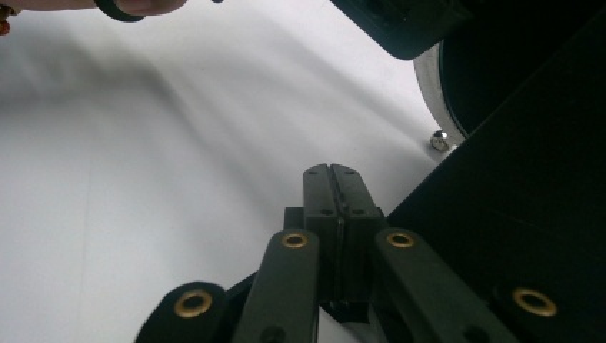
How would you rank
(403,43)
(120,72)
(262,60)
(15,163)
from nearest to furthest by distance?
(403,43)
(15,163)
(120,72)
(262,60)

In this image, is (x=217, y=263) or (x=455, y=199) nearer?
(x=455, y=199)

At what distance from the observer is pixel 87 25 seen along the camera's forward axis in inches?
8.13

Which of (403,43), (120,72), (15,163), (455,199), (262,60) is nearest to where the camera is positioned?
(455,199)

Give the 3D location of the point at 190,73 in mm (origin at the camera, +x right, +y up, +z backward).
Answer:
(-68, 59, -188)

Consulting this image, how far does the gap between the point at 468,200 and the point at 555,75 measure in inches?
1.41

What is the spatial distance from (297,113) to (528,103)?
118mm

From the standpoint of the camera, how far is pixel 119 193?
0.432 ft

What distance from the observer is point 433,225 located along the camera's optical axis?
68 millimetres

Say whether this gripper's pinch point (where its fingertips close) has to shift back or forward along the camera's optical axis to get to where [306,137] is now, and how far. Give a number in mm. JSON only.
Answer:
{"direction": "forward", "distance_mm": 53}

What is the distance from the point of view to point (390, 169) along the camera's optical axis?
15.8 cm

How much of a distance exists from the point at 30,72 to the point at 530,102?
230 millimetres

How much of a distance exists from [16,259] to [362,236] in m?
0.123

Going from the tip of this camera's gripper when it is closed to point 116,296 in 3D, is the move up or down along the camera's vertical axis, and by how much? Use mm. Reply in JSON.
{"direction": "down", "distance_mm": 37}

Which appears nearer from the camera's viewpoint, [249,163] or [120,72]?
[249,163]

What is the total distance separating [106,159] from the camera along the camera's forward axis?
14.2cm

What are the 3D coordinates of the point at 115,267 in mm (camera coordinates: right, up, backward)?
(-69, -35, -113)

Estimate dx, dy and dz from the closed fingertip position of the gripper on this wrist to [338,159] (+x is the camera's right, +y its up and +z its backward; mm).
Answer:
(9, 13, -46)

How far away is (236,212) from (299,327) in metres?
0.091

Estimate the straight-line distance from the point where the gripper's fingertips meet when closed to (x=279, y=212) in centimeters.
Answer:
3.2

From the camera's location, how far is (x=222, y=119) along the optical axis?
0.166 metres

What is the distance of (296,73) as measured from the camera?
0.200m

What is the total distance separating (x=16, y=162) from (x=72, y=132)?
0.025 metres

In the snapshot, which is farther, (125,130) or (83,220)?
(125,130)

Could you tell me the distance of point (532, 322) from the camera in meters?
0.048

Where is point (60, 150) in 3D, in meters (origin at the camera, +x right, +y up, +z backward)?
(-0.111, 0.009, -0.142)

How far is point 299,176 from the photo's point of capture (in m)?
0.149
